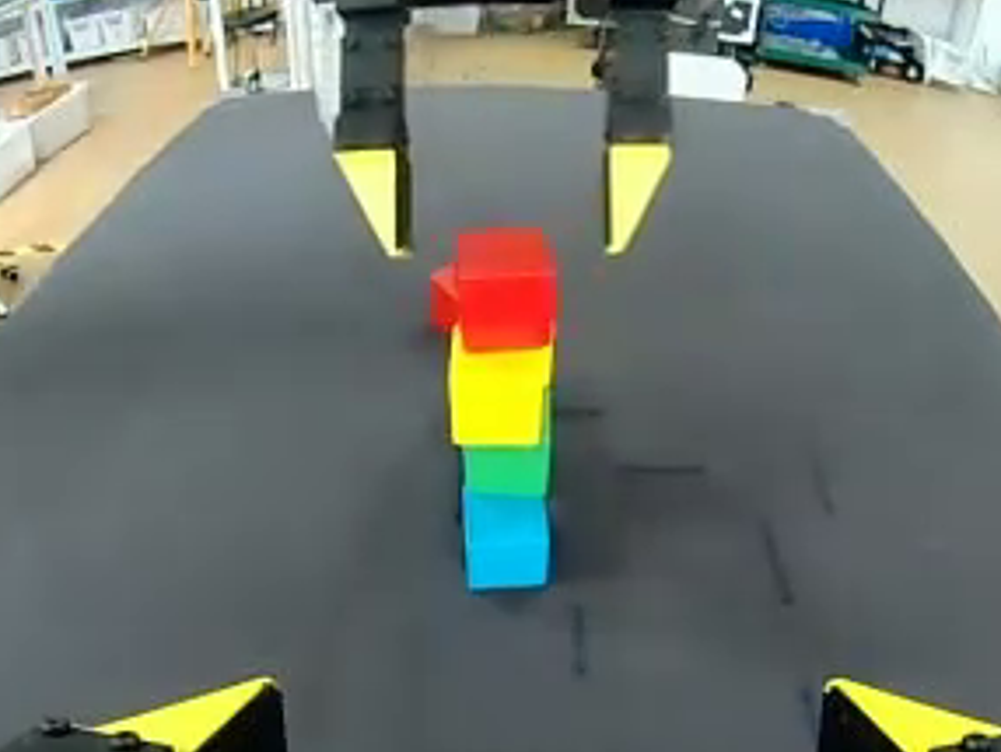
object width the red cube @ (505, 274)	31 millimetres
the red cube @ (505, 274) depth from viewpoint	224 millimetres
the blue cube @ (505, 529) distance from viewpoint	263 millimetres
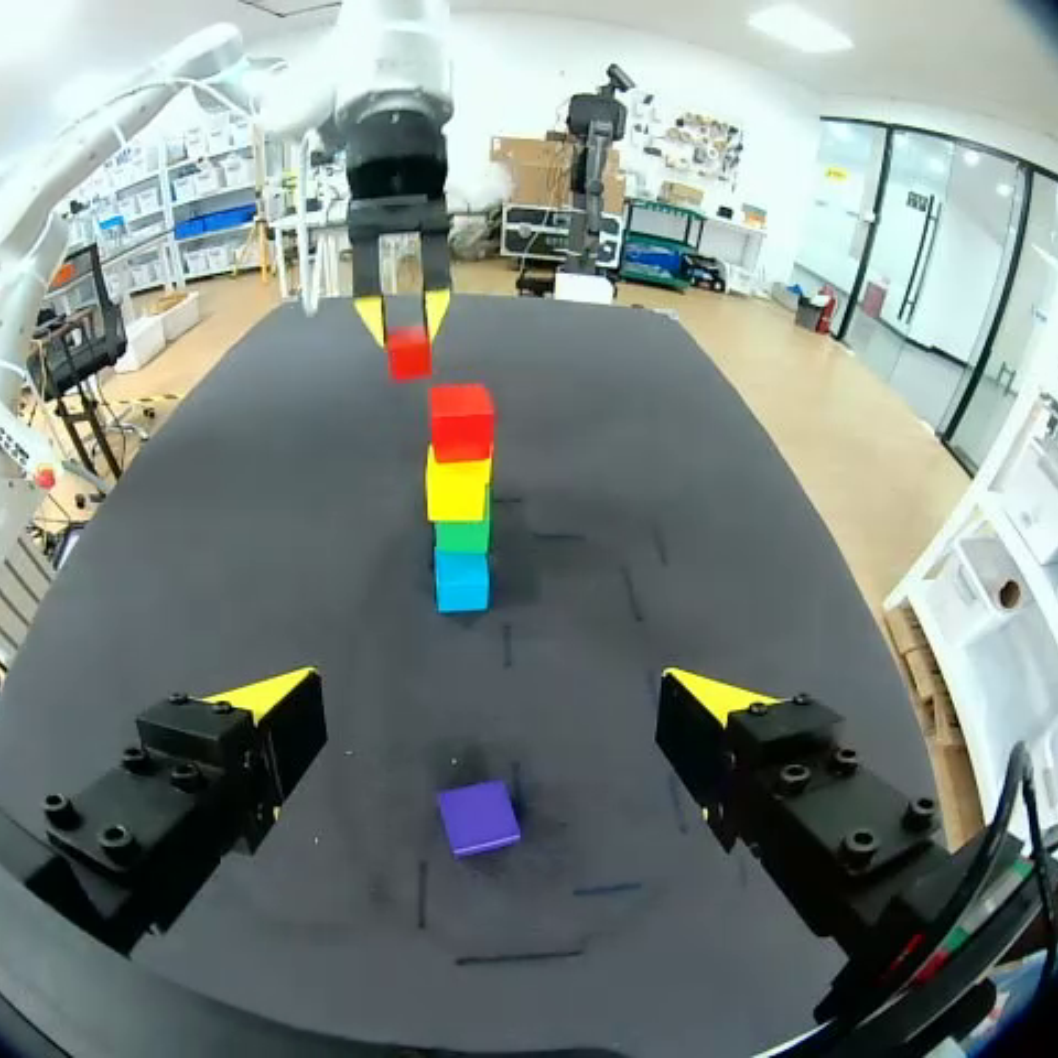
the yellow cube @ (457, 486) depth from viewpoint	240 millimetres
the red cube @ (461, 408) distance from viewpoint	227 millimetres
